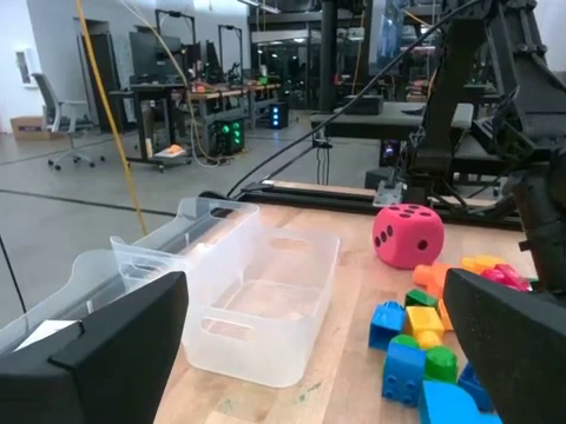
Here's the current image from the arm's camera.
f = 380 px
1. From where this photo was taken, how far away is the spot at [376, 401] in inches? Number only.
13.4
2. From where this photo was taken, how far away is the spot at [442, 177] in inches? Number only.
29.1
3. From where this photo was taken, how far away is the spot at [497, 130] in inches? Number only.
16.1
